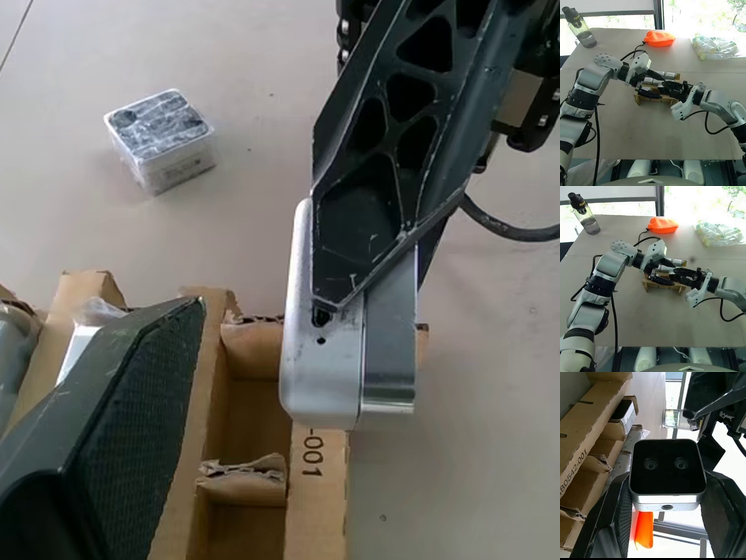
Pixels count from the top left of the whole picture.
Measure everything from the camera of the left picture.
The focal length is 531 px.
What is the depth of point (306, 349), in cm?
9.4
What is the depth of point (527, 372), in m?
0.21
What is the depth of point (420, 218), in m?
0.09
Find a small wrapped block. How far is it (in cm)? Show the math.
Pixel: (159, 137)
Edges: (144, 98), (185, 181)
Size in the image = √((185 − 144)² + (181 − 98)²) = 93 px
Real size ≈ 4.6 cm
Distance from the camera = focal length × real size ÷ size in the image = 531 × 4.6 ÷ 93 = 26.3 cm
